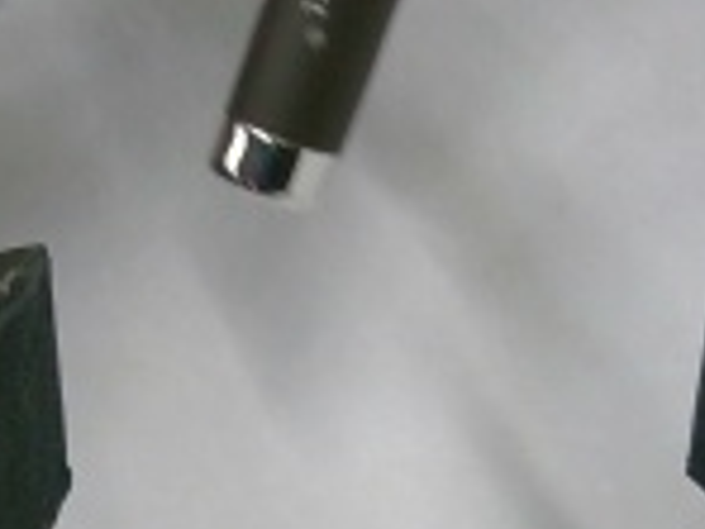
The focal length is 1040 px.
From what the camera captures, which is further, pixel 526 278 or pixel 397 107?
pixel 397 107

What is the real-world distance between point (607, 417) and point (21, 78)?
17.0 cm

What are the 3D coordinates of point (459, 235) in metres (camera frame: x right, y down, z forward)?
(0.020, -0.005, 0.199)

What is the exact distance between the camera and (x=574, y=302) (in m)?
0.185

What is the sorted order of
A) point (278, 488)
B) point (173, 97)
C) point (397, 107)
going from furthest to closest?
point (173, 97)
point (397, 107)
point (278, 488)

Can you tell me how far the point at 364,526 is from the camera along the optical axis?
171 millimetres

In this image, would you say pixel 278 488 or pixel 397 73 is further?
pixel 397 73

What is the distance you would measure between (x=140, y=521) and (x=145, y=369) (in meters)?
0.032

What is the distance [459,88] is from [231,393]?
0.263ft

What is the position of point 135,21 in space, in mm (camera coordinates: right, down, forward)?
(-54, -60, 261)

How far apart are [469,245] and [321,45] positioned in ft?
0.204

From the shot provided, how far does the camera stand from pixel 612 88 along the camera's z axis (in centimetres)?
20.9

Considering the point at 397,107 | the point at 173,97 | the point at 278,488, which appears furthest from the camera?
the point at 173,97

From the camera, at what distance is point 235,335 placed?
0.200 metres

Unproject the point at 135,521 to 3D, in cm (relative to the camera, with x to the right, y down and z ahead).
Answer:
(-3.9, 4.7, 18.3)

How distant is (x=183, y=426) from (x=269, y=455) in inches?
0.75

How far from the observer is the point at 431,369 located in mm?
185

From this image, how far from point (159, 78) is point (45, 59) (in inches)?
1.41

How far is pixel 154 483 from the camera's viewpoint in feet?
0.612

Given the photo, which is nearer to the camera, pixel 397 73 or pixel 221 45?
pixel 397 73

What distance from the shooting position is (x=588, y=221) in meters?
0.193

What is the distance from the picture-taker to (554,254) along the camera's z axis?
0.628 ft

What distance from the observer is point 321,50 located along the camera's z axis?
149 millimetres
